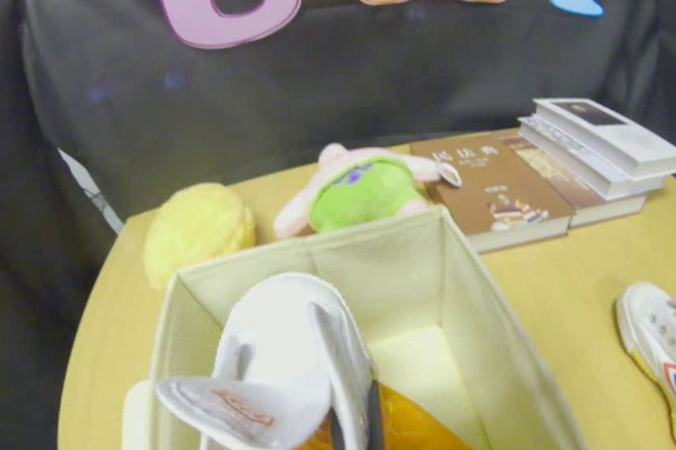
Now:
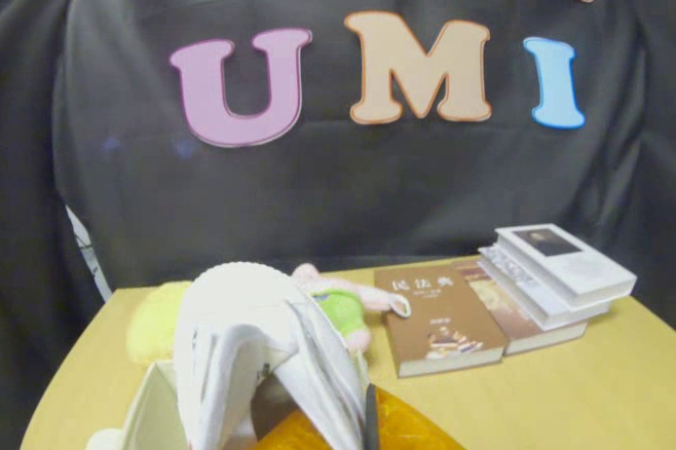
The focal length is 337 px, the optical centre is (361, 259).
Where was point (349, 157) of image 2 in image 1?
[361, 41]
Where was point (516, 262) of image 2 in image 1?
[562, 131]
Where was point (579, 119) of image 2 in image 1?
[598, 10]
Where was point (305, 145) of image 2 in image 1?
[311, 33]
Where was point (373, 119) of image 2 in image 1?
[383, 0]
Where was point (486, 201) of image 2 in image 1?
[514, 78]
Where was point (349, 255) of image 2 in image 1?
[376, 136]
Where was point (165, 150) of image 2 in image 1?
[156, 63]
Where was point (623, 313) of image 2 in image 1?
[673, 194]
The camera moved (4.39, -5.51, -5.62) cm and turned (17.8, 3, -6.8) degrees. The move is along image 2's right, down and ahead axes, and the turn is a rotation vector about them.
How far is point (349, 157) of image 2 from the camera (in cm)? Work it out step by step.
In image 1: (361, 41)
Lens distortion: too large to triangulate
Depth by eye ≈ 69.2 cm
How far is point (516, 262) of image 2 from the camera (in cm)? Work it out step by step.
In image 1: (562, 131)
Lens distortion: too large to triangulate
Depth by eye ≈ 60.4 cm
